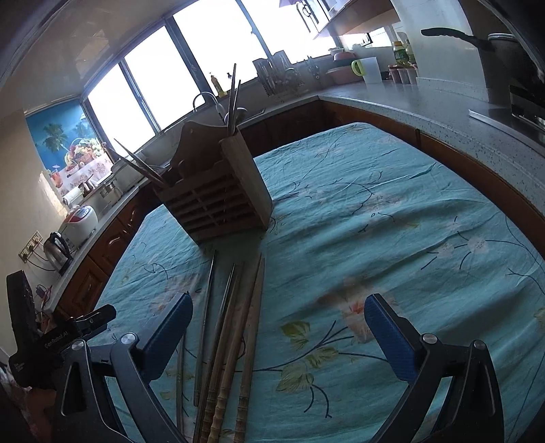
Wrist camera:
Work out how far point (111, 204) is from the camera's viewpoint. 144.1 centimetres
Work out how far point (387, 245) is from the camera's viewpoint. 19.3 centimetres
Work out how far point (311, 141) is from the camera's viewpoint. 50.7 centimetres
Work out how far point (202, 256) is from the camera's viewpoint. 31.6 centimetres
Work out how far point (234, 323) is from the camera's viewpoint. 20.0 centimetres
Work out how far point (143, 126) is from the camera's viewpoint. 167.2 centimetres
